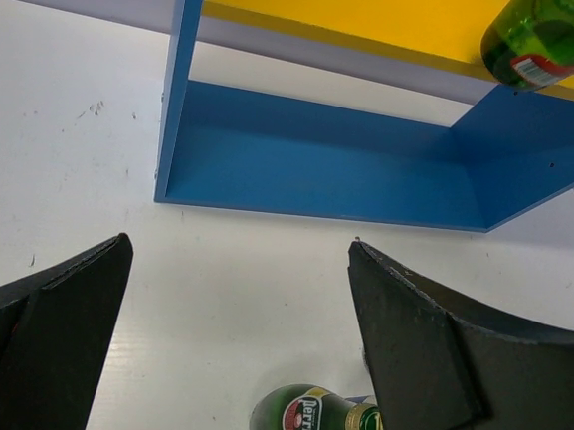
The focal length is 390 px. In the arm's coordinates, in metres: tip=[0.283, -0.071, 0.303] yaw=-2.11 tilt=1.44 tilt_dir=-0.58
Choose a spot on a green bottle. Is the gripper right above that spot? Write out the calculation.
Green bottle: pixel (528, 40)
Where the gripper would land: (160, 365)
Error right in the image ≈ 0.190 m
Error up in the image ≈ 0.168 m
Image right, in the arm's axes = (cos(yaw), sin(yaw)) = (cos(-2.11), sin(-2.11)) = (-0.513, -0.858)
Image up, in the arm's axes = (-sin(yaw), cos(yaw)) = (0.858, -0.513)
Move = error right * image right + error up * image up = 0.190 * (-0.513, -0.858) + 0.168 * (0.858, -0.513) = (0.047, -0.249) m
Target = tip + move = (0.283, -0.071) + (0.047, -0.249) = (0.330, -0.320) m
Length of the move = sqrt(0.047^2 + (-0.249)^2) = 0.253 m
Lined up (within 0.02 m)? 0.253 >= 0.02, so no
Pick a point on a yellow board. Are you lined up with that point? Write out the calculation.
Yellow board: pixel (422, 12)
Where the gripper would land: (160, 365)
Error right in the image ≈ 0.150 m
Error up in the image ≈ 0.236 m
Image right, in the arm's axes = (cos(yaw), sin(yaw)) = (cos(-2.11), sin(-2.11)) = (-0.513, -0.858)
Image up, in the arm's axes = (-sin(yaw), cos(yaw)) = (0.858, -0.513)
Move = error right * image right + error up * image up = 0.150 * (-0.513, -0.858) + 0.236 * (0.858, -0.513) = (0.126, -0.250) m
Target = tip + move = (0.283, -0.071) + (0.126, -0.250) = (0.409, -0.321) m
Length of the move = sqrt(0.126^2 + (-0.250)^2) = 0.280 m
Lined up (within 0.02 m)? 0.280 >= 0.02, so no
